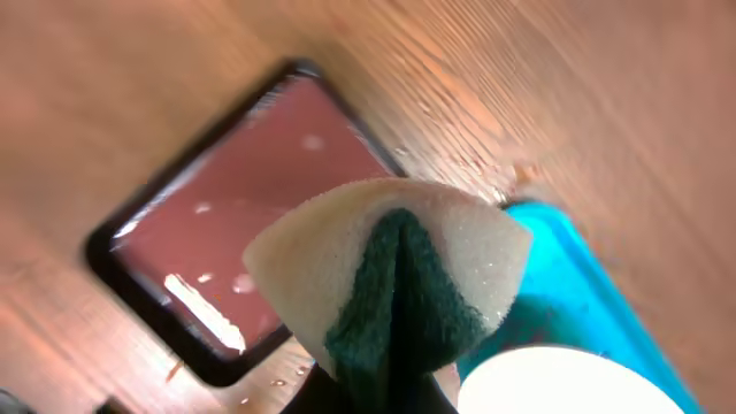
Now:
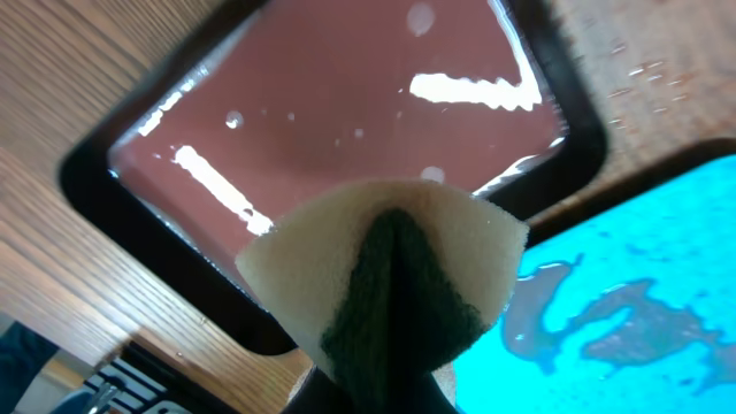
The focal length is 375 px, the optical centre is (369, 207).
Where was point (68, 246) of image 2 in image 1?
[70, 314]
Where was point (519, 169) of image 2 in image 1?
hidden
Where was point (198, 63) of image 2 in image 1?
[179, 176]
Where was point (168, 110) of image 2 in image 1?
[158, 206]
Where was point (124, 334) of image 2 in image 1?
[102, 395]
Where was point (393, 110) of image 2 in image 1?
[302, 195]
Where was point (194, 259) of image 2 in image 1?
[167, 313]
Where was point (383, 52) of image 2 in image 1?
[292, 161]
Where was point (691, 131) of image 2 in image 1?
[494, 194]
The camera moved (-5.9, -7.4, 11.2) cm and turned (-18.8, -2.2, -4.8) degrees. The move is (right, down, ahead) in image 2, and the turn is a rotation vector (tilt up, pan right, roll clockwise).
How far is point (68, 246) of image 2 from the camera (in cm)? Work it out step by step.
Match in image 1: (70, 314)
Lens distortion: small
Corrected for the turn = (70, 314) rotated by (18.8, 2.2, 4.8) degrees = (98, 164)
Shift in y = 164 - 246 = -82 px
Pixels from centre = 164 - 207 = -43 px
Depth = (focal length · move down - pixels from centre · move ahead) / shift = (375 · (-7.4) - (-43) · 11.2) / (-82) = (-2775 - (-481.6)) / (-82) = -2293.4 / (-82) = 28.0 cm
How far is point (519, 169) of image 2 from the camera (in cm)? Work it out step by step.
Match in image 1: hidden, so can't triangulate
Depth by eye ≈ 24.5 cm
